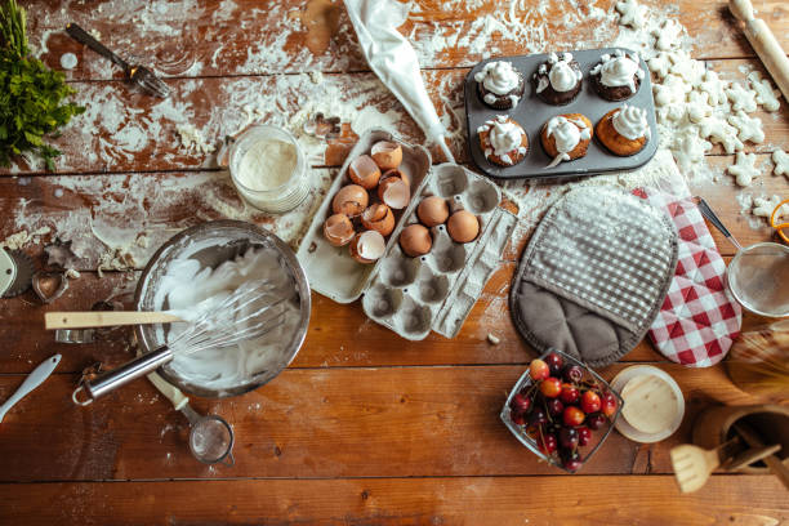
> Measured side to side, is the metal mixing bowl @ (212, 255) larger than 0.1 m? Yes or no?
Yes
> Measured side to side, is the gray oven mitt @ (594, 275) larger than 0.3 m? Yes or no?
No
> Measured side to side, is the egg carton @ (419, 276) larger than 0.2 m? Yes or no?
Yes
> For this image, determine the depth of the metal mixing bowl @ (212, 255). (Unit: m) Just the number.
0.824
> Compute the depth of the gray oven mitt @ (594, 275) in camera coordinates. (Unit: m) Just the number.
0.892
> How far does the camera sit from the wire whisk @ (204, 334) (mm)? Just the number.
792
